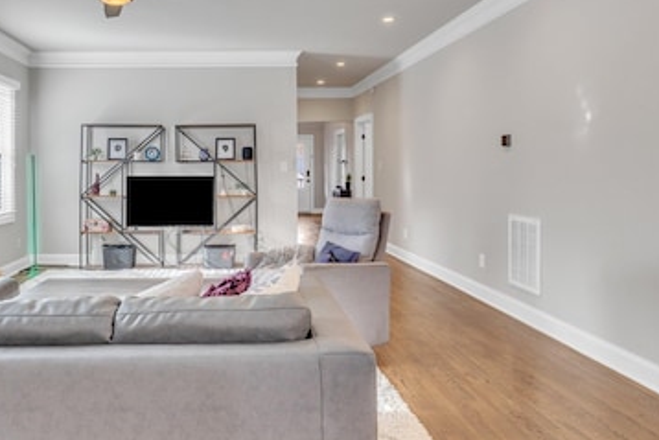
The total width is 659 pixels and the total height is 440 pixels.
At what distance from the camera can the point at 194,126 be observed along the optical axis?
6.64 meters

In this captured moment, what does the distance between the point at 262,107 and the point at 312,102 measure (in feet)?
11.9

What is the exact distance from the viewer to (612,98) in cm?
378

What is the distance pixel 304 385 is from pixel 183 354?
1.12 feet

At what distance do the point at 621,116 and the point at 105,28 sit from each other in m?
4.49

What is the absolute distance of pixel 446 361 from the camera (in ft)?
12.5

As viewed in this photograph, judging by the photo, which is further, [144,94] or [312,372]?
[144,94]

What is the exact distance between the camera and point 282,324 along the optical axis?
1.63 metres

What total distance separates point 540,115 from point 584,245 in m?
1.07

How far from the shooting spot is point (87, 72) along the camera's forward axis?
20.8ft

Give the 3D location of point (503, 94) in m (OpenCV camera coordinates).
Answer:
(1.45, -1.10, 5.07)

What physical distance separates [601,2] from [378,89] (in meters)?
5.00

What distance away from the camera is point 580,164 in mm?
4118

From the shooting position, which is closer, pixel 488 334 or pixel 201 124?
pixel 488 334

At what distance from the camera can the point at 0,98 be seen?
5.59 m

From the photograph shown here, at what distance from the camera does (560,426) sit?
3.02m

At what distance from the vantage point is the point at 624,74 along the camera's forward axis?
12.0 feet

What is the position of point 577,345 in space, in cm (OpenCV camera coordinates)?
(160, 82, 419)

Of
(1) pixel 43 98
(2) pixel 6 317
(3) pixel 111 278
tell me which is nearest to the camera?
(2) pixel 6 317

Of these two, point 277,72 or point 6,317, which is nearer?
point 6,317

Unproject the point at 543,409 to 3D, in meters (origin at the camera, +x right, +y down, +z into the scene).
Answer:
(1.06, 0.96, 3.20)

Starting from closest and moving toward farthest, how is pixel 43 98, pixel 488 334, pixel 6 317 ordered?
pixel 6 317
pixel 488 334
pixel 43 98

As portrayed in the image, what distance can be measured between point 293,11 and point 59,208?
3793mm
